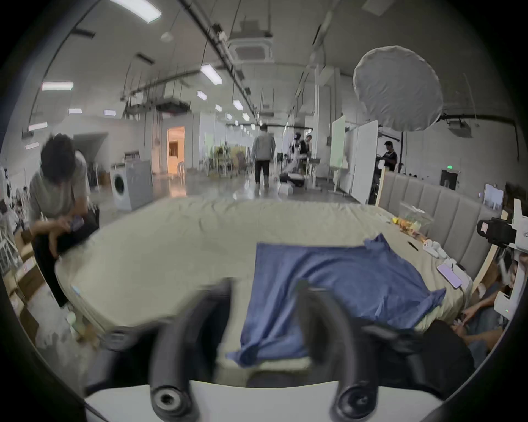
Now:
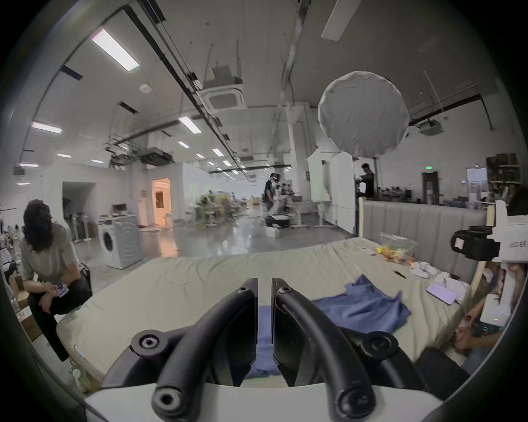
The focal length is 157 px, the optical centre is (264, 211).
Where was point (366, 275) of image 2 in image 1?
[384, 235]
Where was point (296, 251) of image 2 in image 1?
[313, 204]
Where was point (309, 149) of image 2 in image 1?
[334, 114]
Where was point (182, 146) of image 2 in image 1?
[200, 98]
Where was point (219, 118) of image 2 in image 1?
[243, 71]
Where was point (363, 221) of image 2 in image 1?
[382, 190]
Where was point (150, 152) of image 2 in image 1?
[166, 101]
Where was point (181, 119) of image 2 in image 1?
[202, 68]
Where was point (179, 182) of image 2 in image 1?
[195, 131]
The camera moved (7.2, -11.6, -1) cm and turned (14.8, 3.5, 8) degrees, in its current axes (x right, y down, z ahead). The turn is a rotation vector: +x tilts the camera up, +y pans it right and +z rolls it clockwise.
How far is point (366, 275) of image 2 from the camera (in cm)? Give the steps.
In image 1: (384, 235)
Lens distortion: too large to triangulate
Depth by eye ≈ 68.7 cm
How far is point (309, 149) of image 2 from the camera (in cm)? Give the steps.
In image 1: (334, 114)
Lens distortion: too large to triangulate
Depth by eye ≈ 610.8 cm
